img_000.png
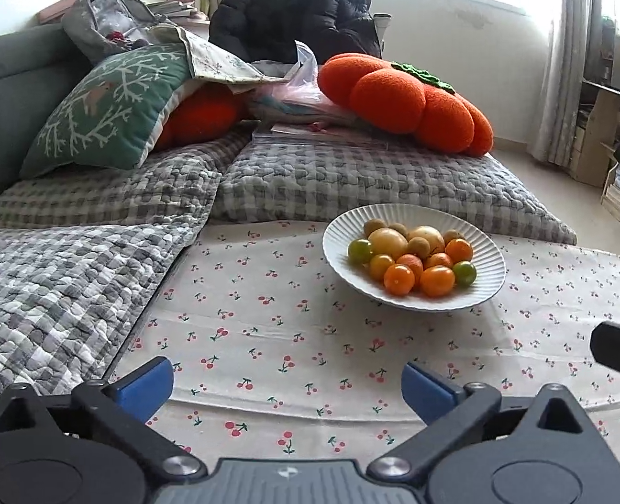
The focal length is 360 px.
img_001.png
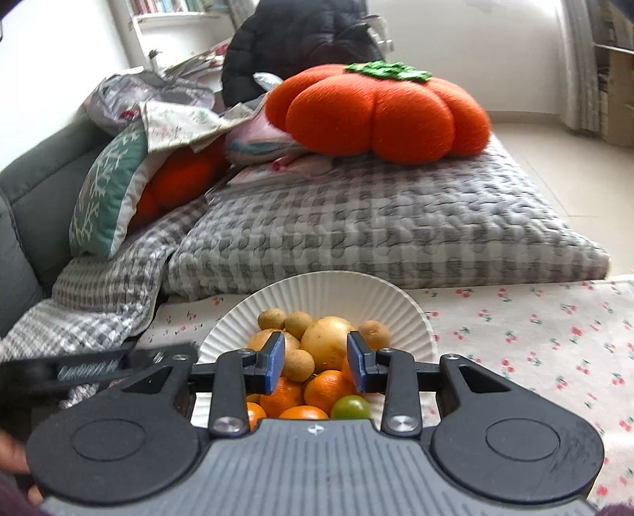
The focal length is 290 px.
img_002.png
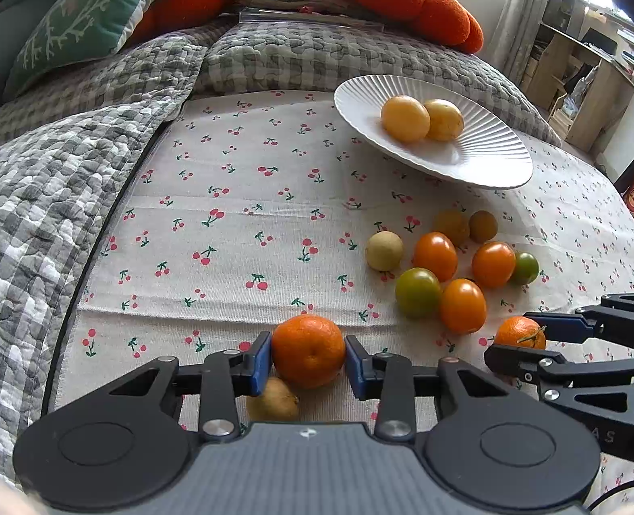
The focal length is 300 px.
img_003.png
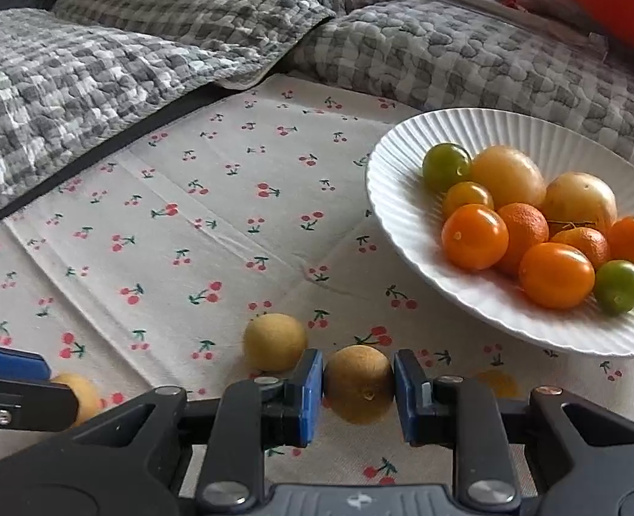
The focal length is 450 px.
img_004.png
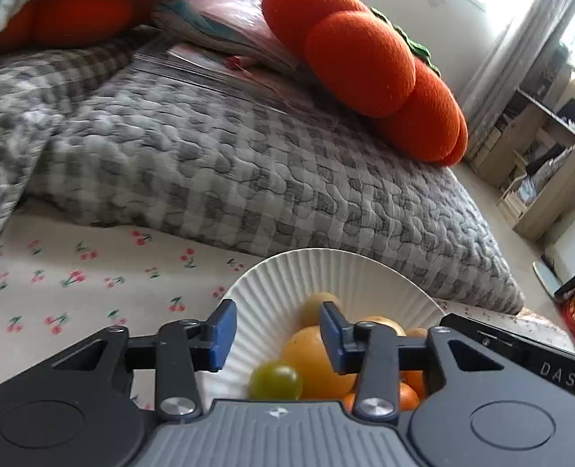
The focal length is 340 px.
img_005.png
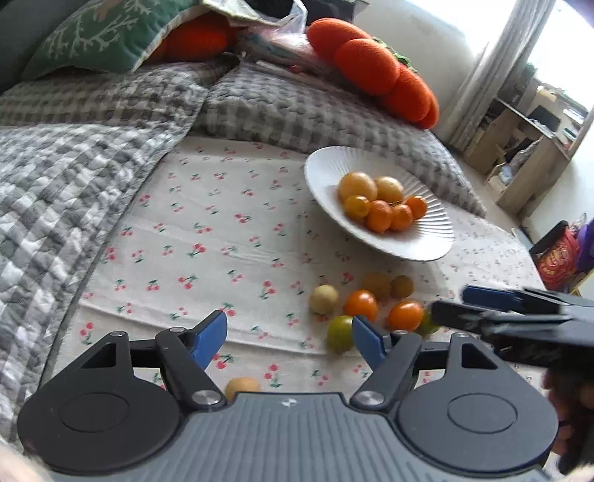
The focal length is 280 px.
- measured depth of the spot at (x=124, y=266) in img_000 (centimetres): 35.3
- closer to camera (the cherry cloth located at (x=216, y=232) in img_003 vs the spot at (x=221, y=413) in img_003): spot at (x=221, y=413) in img_003
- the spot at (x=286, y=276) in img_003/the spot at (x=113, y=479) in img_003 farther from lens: spot at (x=286, y=276) in img_003
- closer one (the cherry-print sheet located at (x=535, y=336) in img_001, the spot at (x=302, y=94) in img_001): cherry-print sheet located at (x=535, y=336) in img_001
